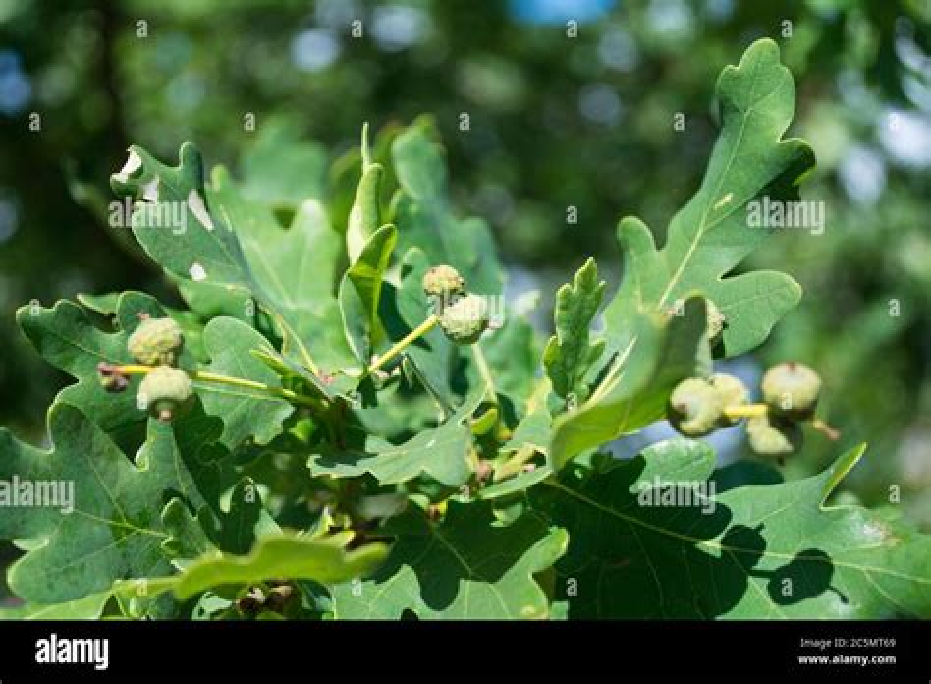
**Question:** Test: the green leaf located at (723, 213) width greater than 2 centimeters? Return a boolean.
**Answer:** True

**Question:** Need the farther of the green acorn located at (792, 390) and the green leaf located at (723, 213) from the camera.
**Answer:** The green leaf sits farther back.

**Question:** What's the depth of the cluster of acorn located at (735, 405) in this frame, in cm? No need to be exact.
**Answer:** Approximately 42 centimeters.

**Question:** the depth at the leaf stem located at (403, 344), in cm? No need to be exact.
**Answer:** Around 46 centimeters.

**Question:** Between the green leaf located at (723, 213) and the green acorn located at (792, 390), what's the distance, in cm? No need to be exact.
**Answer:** Somewhere around 8 centimeters.

